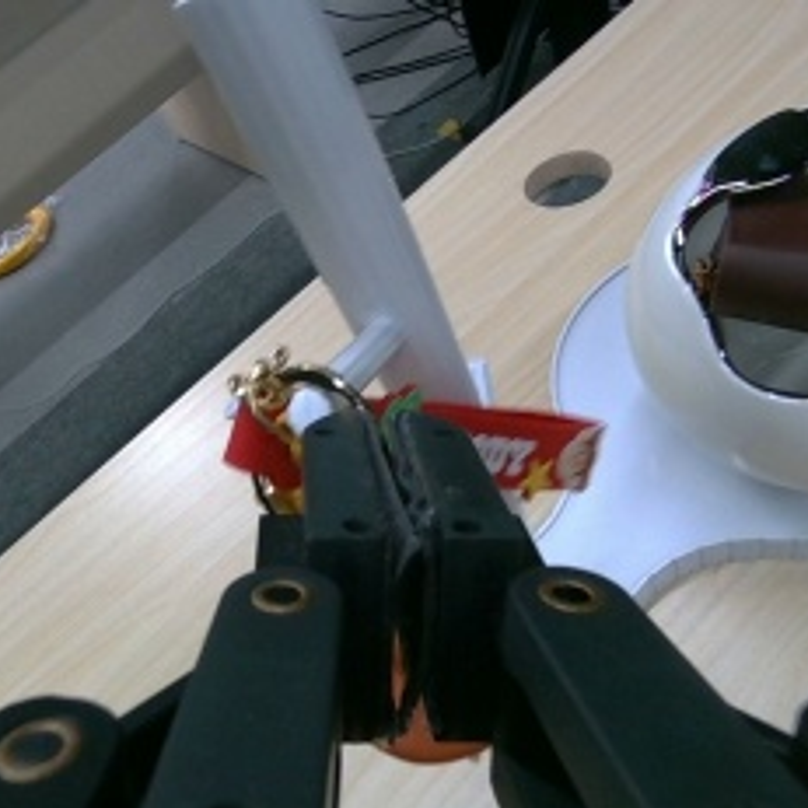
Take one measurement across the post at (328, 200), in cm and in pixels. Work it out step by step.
Actual size ≈ 1.9 cm
Opposite edges: (288, 219), (390, 173)
Apparent size = √((390 − 288)² + (219 − 173)²) = 112 px
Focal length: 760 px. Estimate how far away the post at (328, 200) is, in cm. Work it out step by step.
Distance from the camera = focal length × actual size / apparent size = 760 × 1.9 / 112 = 12.9 cm
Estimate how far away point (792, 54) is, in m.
0.438
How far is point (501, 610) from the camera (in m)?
0.078
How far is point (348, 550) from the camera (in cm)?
7.8
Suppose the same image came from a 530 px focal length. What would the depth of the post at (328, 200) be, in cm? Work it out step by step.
Distance from the camera = focal length × actual size / apparent size = 530 × 1.9 / 112 = 9.0 cm
